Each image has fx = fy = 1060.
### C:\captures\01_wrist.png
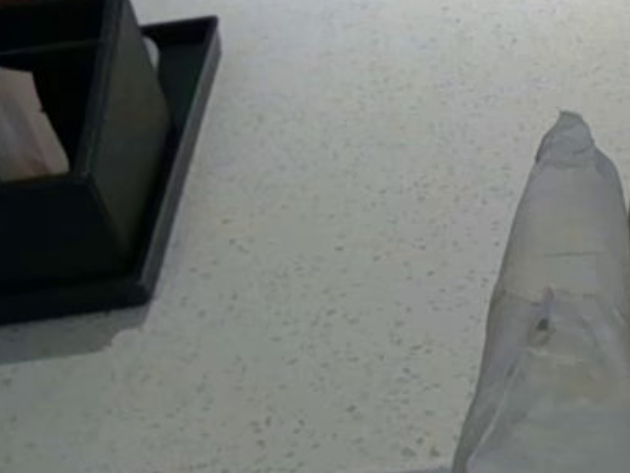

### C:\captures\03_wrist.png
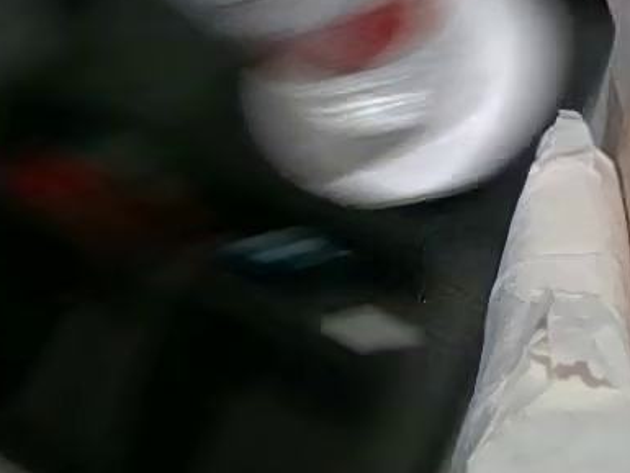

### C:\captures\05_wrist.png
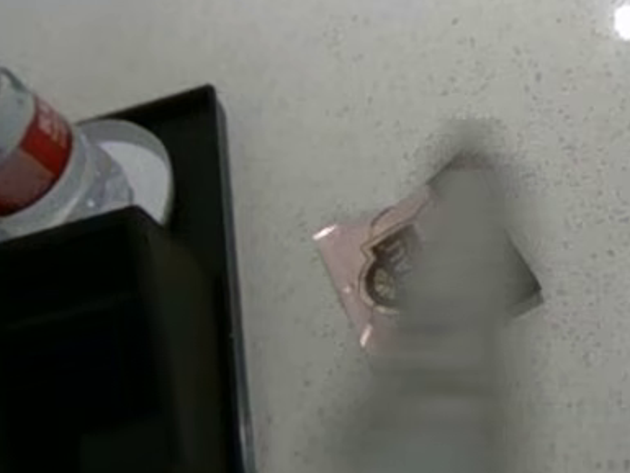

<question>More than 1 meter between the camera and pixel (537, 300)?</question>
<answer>no</answer>
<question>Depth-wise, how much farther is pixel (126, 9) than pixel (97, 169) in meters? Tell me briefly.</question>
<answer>Around 0.091 meters, I think.</answer>
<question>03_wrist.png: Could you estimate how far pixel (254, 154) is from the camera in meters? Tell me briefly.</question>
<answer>0.340 meters or so.</answer>
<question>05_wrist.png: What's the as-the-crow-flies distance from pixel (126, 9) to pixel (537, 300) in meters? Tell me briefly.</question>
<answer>0.319 meters or so.</answer>
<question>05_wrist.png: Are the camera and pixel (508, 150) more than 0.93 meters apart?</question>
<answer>no</answer>
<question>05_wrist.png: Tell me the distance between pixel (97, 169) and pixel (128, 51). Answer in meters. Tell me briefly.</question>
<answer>0.108 meters</answer>
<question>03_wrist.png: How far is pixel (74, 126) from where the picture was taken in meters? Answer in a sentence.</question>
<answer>It's roughly 0.358 meters from the lens.</answer>
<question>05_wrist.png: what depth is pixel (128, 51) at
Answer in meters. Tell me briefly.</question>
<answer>Somewhere near 0.644 meters.</answer>
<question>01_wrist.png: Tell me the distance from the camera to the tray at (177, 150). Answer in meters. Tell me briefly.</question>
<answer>Roughly 0.523 meters from the viewpoint.</answer>
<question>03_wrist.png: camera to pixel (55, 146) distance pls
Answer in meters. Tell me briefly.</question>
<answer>0.355 meters.</answer>
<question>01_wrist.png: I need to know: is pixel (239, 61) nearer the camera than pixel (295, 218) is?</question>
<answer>no</answer>
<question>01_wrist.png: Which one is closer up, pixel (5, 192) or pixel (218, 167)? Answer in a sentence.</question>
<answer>Pixel (5, 192) is in front.</answer>
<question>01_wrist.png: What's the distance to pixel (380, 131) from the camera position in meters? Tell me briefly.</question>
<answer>Estimated at 0.511 meters.</answer>
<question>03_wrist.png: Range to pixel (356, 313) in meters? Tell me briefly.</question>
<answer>Maybe 0.316 meters.</answer>
